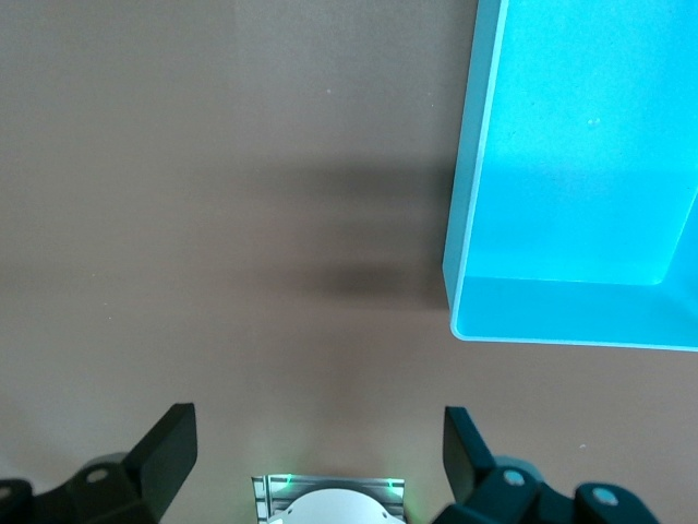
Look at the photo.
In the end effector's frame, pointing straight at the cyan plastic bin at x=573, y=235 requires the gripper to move up.
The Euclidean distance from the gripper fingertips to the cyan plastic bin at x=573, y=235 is 33 cm.
